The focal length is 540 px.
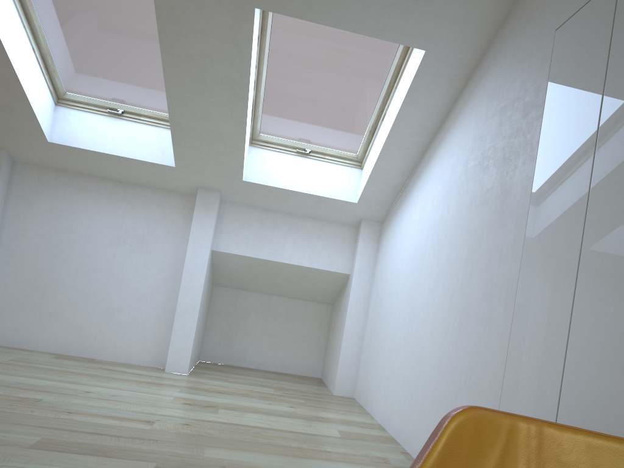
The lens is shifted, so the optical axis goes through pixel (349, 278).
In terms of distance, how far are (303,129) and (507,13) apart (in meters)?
2.12

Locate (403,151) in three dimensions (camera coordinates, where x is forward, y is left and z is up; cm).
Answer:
(425, -42, 100)

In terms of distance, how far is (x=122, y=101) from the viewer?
15.1ft

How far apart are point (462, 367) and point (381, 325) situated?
72.5 inches

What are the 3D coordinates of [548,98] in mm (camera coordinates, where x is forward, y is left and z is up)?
(2420, -892, 808)

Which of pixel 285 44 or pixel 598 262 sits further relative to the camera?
pixel 285 44

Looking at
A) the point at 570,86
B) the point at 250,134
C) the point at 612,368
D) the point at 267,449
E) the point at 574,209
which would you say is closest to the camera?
the point at 612,368

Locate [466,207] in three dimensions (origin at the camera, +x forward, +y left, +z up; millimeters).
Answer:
(3178, -688, 420)

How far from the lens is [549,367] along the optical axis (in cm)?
204

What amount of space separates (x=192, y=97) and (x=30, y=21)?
126 centimetres

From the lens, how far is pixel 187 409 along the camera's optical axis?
142 inches

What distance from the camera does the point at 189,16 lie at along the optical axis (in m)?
3.26

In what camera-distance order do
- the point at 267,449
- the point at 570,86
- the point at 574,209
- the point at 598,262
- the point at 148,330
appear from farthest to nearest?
the point at 148,330 → the point at 267,449 → the point at 570,86 → the point at 574,209 → the point at 598,262

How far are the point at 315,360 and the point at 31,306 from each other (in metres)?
2.86

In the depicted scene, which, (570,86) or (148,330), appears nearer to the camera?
(570,86)

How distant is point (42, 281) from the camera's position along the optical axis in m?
4.90

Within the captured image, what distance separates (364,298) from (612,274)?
352 centimetres

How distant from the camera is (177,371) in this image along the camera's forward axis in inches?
193

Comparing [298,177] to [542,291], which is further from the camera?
[298,177]

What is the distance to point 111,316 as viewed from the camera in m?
4.99

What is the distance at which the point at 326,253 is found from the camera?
17.5 feet

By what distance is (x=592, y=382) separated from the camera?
1.78m

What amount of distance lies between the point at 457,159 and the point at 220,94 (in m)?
1.75
